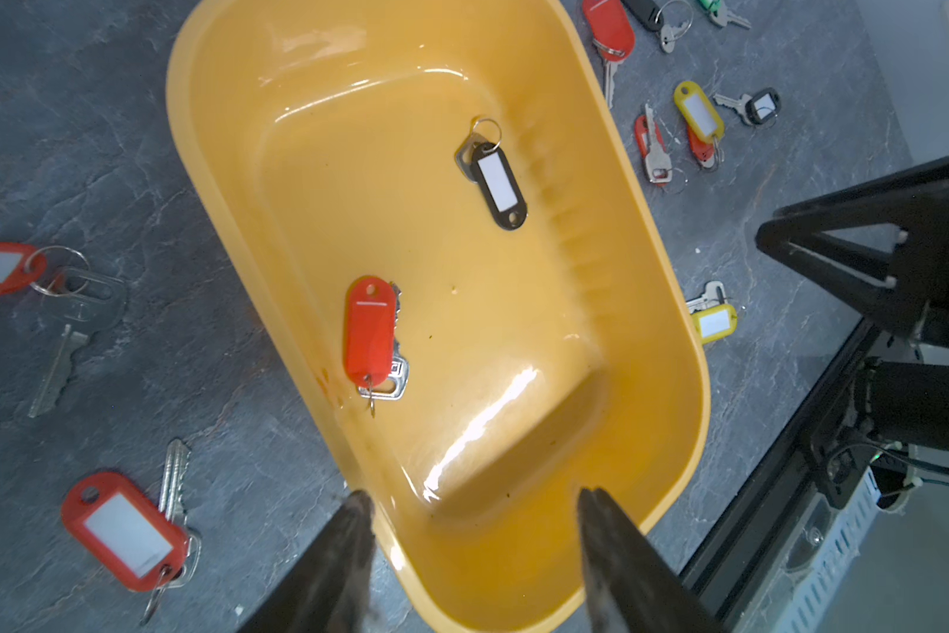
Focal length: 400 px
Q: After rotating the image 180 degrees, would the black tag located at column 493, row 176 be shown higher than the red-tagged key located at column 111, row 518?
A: no
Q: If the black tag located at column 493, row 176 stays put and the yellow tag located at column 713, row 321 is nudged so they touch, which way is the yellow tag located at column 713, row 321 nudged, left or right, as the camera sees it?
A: left
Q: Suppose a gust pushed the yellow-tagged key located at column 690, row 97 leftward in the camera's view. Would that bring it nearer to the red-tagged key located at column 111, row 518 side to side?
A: yes
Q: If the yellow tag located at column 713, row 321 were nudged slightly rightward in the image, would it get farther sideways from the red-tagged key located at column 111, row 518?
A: yes
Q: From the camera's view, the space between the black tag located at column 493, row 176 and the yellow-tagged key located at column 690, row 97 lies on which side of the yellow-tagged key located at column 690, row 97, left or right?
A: left
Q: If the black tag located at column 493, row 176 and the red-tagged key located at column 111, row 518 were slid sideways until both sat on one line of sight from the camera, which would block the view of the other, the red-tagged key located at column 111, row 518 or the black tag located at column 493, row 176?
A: the red-tagged key
